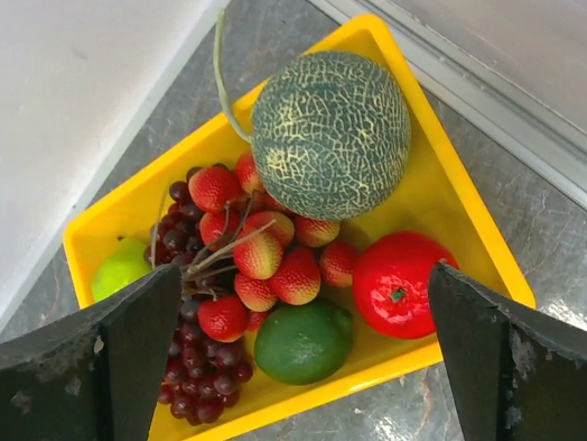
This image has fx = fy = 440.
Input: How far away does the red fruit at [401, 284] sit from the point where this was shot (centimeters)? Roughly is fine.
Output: 28 cm
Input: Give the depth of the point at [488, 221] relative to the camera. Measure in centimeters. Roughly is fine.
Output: 27 cm
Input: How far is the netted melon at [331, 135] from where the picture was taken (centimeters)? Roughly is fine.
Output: 26 cm
